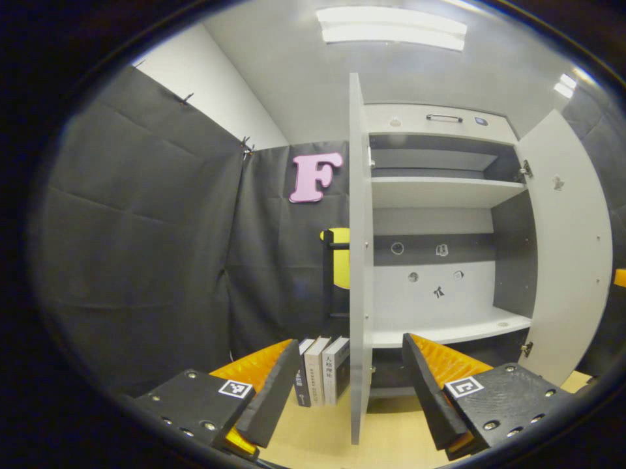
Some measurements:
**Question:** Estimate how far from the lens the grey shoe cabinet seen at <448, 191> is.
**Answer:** approx. 0.558 m

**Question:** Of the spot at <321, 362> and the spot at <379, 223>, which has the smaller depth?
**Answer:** the spot at <321, 362>

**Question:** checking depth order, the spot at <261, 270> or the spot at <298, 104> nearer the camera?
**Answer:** the spot at <261, 270>

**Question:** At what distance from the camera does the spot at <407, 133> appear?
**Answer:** approx. 0.540 m

